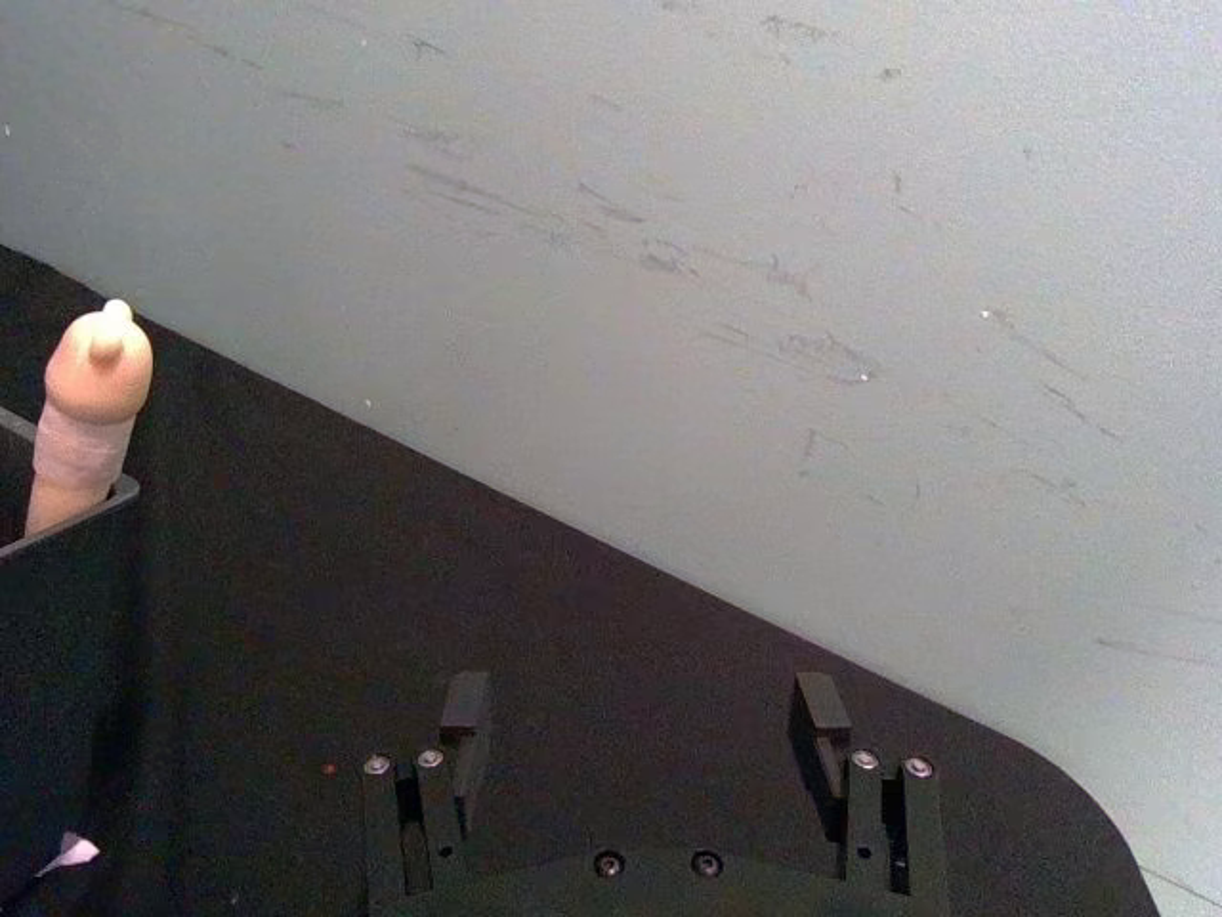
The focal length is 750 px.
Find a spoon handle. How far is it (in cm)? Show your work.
Position in the image: (90, 413)
Edge pixels: (75, 516), (110, 299)
Size in pixels = √((110 − 75)² + (516 − 299)²) = 220 px
Real size ≈ 4.6 cm
Depth = focal length × real size ÷ size in pixels = 750 × 4.6 ÷ 220 = 15.7 cm
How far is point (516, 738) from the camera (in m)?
0.310
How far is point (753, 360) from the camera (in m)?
0.398
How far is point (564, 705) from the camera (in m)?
0.332
